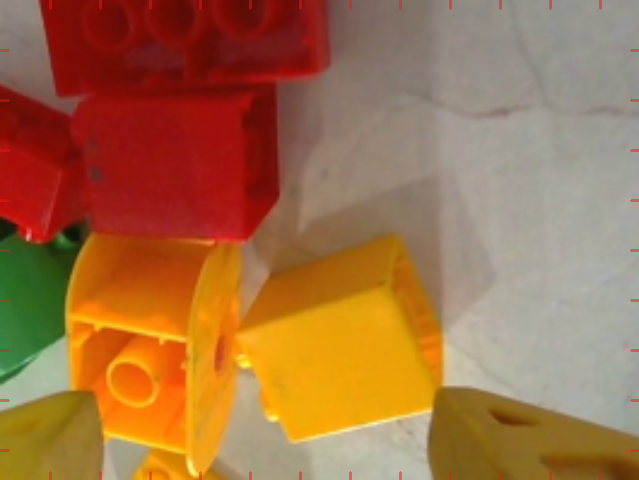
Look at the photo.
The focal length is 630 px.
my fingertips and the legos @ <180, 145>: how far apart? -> 64 millimeters.
